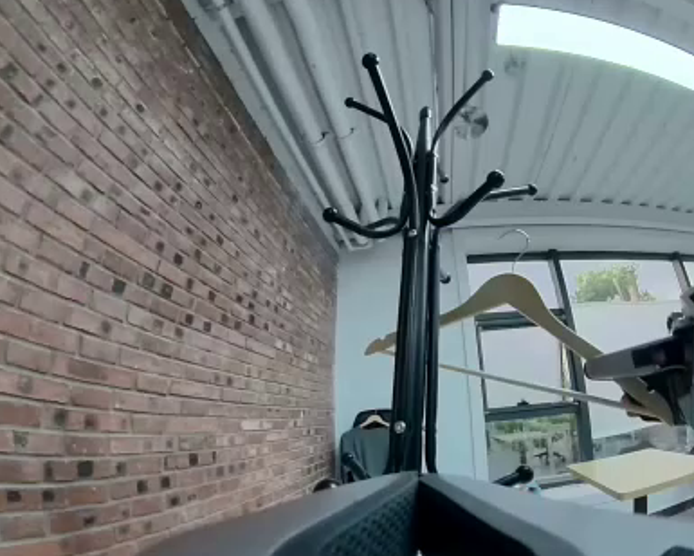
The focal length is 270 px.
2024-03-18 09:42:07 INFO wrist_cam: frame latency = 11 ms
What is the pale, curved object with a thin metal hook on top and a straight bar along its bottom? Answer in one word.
Hanger
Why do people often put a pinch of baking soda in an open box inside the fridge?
It helps absorb unpleasant smells.
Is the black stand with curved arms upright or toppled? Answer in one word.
Upright
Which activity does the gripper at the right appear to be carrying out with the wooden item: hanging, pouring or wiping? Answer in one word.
Hanging
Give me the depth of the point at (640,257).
194 centimeters
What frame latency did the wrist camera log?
The wrist camera logged a frame latency of 11 ms.
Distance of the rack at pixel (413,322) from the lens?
29 centimeters
